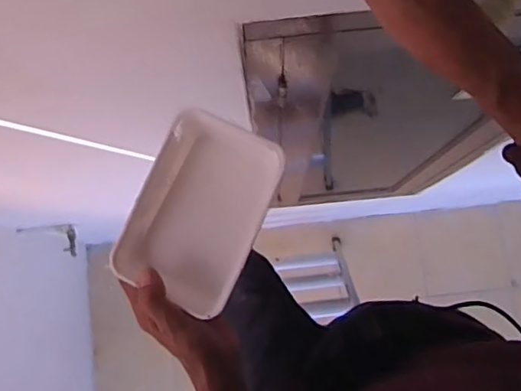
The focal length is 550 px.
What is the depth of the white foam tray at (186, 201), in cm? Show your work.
Edges: (252, 132), (172, 303)
True size ≈ 17.8 cm
Size in the image = sqrt((252 - 172)^2 + (303 - 132)^2) = 189 px
Depth = focal length * true size / size in the image = 550 * 17.8 / 189 = 51.8 cm
